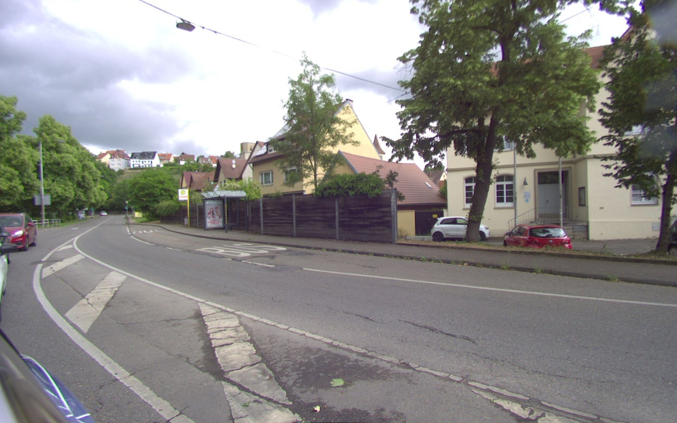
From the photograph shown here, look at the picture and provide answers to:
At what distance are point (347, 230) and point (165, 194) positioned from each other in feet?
136

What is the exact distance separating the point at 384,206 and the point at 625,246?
12.8 m

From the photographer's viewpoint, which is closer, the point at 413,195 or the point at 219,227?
the point at 219,227

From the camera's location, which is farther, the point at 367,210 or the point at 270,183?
the point at 270,183

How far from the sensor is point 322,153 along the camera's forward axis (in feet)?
58.3

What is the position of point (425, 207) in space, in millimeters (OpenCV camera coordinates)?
(8240, -238, 31509)

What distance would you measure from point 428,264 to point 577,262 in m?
3.47

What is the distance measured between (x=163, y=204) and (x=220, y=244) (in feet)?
106

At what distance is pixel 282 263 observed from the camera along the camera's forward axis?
10.6 m

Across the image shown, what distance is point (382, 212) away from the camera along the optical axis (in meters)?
13.6

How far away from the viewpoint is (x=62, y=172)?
161 ft

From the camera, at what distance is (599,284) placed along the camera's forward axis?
262 inches

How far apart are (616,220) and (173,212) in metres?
39.2

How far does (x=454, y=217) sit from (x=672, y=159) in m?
14.7

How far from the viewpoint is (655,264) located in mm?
7884

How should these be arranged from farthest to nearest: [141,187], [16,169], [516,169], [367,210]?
[141,187] → [16,169] → [516,169] → [367,210]

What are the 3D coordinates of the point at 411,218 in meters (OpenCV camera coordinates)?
(5.80, 0.56, 26.00)

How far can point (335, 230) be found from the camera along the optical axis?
50.8ft

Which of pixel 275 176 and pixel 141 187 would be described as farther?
pixel 141 187

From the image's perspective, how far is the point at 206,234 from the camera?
2289cm

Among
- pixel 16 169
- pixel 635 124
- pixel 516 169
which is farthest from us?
pixel 16 169

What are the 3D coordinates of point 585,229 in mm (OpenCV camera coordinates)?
(14193, 1061, 19791)

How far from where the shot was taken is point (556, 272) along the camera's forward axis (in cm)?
769
